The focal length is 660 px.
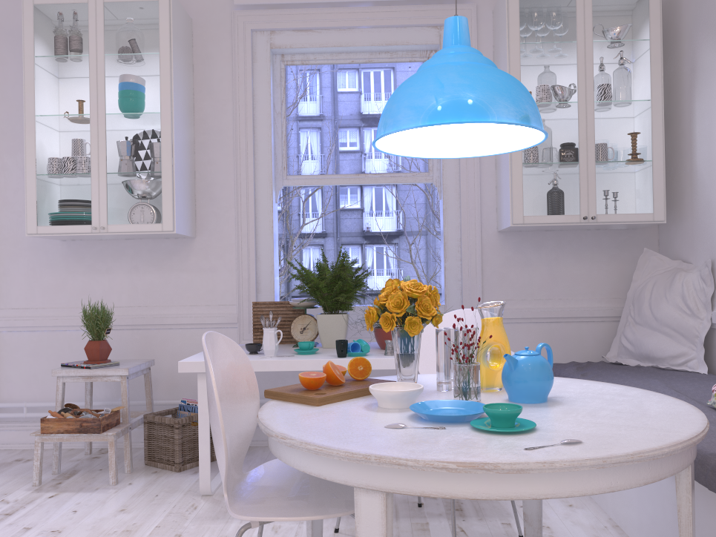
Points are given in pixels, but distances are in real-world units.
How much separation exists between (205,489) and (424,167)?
2.25m

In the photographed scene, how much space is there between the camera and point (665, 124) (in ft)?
12.3

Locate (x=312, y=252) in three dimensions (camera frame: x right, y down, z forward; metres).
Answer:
(-0.50, -0.18, 7.28)

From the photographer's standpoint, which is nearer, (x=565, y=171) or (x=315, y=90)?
(x=565, y=171)

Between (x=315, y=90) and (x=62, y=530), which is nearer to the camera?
(x=62, y=530)

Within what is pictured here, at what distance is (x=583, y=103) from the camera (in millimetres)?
3491

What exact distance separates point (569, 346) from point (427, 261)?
11.3ft

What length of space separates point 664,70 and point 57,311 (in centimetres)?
382

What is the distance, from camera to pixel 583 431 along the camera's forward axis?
143 cm

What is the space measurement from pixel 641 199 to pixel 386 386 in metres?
2.28

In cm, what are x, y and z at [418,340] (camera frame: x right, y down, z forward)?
(18, 22, 200)

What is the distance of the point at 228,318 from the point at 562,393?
2.43m

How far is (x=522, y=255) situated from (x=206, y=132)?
2.02m

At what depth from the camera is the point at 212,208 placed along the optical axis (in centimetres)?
395

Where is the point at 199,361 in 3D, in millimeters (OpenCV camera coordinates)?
(-703, 413, 2915)

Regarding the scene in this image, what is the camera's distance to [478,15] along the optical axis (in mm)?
3914

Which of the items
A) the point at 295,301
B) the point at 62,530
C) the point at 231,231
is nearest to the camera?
the point at 62,530

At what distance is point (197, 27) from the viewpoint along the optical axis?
3966mm

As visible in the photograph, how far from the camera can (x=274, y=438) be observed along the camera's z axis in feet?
4.90

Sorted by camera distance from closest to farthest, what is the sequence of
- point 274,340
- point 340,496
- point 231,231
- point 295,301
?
point 340,496, point 274,340, point 295,301, point 231,231

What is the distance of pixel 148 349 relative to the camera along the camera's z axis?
3.95 m

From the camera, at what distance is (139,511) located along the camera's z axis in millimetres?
2793
